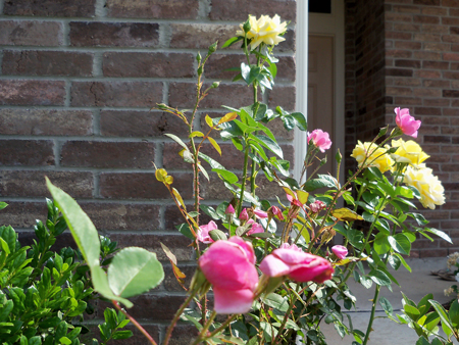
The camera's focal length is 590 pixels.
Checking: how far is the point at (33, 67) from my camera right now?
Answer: Roughly 1259 mm.
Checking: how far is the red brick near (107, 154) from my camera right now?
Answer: Roughly 1262 mm.
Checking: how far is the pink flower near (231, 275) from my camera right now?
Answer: Roughly 526 mm.
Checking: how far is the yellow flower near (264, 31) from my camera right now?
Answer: Roughly 981 mm.
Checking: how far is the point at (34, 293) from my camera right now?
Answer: Roughly 843 mm.
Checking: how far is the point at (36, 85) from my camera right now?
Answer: Roughly 1259 mm.
